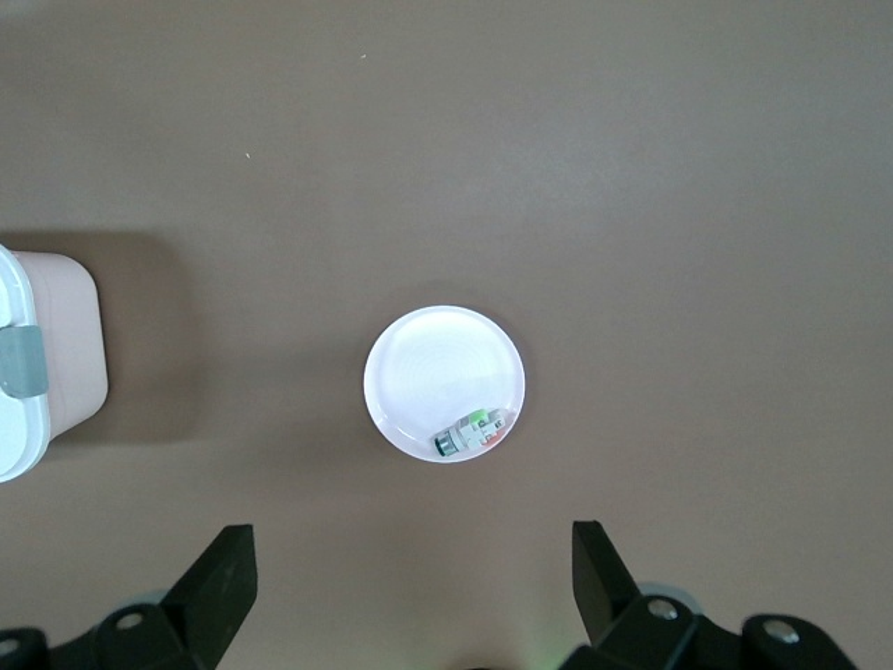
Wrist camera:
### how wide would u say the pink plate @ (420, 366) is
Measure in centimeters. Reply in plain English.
About 18.7cm, judging by the image.

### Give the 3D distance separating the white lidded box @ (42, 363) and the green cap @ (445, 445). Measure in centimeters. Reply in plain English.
Roughly 40.6cm.

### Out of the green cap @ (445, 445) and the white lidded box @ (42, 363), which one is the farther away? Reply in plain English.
The green cap is the farther one.

